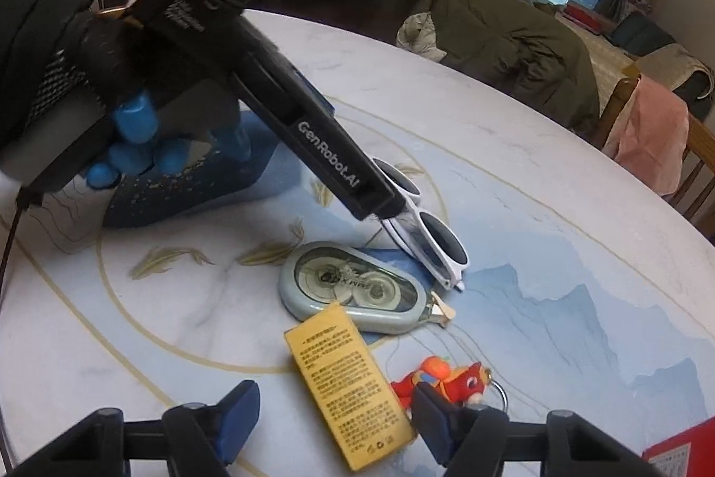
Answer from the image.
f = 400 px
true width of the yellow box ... 1.3 inches
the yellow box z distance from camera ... 6.6 inches
